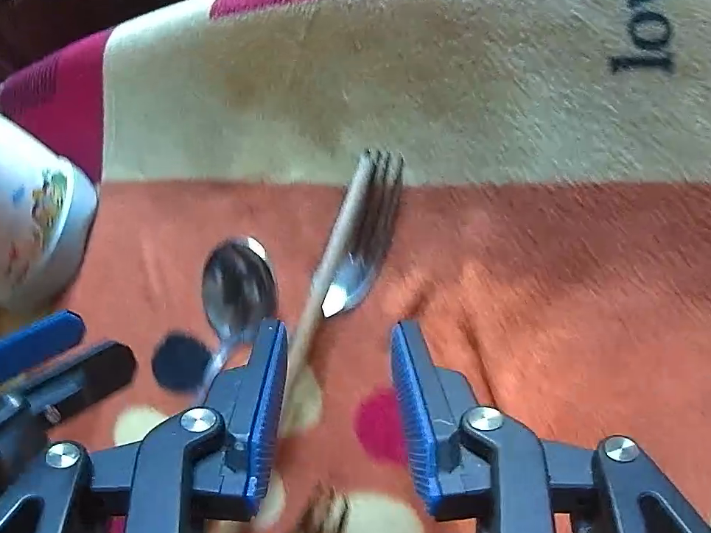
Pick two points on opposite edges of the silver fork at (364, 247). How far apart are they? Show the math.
Real size ~ 6.5 cm
Opposite edges: (343, 312), (397, 153)
Size in the image = sqrt((397 - 343)**2 + (312 - 153)**2) = 168 px
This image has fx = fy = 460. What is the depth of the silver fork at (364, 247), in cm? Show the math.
Depth = focal length * real size / size in the image = 460 * 6.5 / 168 = 17.8 cm
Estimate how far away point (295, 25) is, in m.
0.190
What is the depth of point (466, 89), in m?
0.160
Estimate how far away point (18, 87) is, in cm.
32.7
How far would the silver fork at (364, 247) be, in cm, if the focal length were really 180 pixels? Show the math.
Depth = focal length * real size / size in the image = 180 * 6.5 / 168 = 7.0 cm
